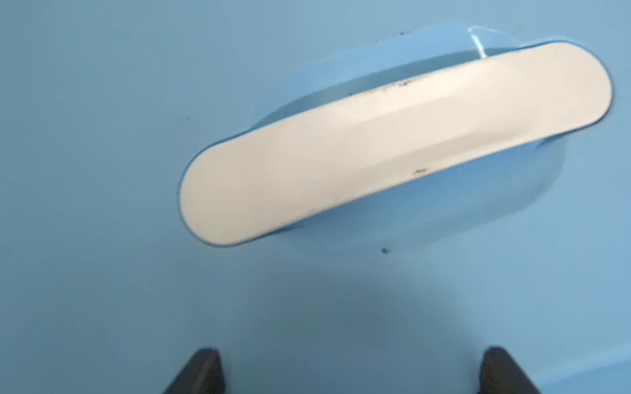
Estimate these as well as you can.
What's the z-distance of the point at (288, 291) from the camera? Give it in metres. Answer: 0.112 m
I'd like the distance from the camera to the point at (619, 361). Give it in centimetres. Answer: 10.5 cm
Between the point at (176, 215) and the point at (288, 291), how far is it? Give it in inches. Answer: 1.3 in
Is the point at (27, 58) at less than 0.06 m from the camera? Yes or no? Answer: no
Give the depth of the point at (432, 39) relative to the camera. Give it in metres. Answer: 0.126 m
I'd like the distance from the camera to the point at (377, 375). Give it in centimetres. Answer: 10.7 cm
